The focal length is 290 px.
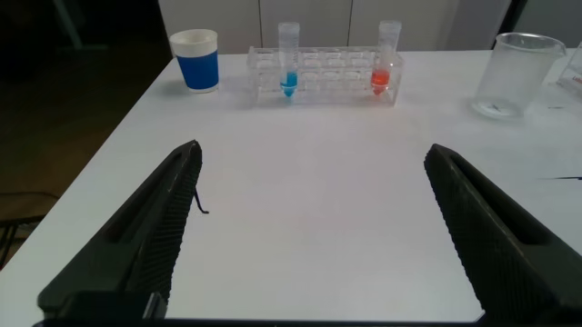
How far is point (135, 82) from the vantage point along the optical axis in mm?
2367

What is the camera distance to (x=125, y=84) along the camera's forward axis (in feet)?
7.683

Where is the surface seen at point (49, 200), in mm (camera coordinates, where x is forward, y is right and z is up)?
(1400, -1135, -182)

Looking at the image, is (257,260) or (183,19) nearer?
(257,260)

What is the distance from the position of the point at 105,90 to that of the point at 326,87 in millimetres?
2374

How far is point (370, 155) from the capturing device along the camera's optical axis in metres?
0.384

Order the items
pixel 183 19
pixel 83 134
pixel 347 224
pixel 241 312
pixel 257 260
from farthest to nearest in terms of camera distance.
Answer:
1. pixel 83 134
2. pixel 183 19
3. pixel 347 224
4. pixel 257 260
5. pixel 241 312

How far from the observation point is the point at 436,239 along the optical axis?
287 mm

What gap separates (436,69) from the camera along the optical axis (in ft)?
1.895

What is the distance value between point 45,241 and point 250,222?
207 mm

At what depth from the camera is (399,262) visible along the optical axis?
26.9cm

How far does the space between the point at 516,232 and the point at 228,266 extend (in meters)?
0.237

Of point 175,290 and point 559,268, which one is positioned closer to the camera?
point 559,268

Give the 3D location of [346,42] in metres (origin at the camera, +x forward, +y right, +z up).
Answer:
(1.351, 0.279, 0.555)

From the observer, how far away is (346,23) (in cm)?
129.5

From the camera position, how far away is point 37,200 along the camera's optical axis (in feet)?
4.602

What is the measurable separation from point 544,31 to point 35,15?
12.811 ft

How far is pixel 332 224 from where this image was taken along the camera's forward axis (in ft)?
0.993

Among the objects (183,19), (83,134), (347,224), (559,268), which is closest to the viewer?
(559,268)

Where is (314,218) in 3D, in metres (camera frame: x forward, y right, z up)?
(0.309, 0.030, -0.059)

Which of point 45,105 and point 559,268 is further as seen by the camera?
point 45,105

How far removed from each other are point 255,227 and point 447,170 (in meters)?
0.229

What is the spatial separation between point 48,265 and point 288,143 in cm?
29.0
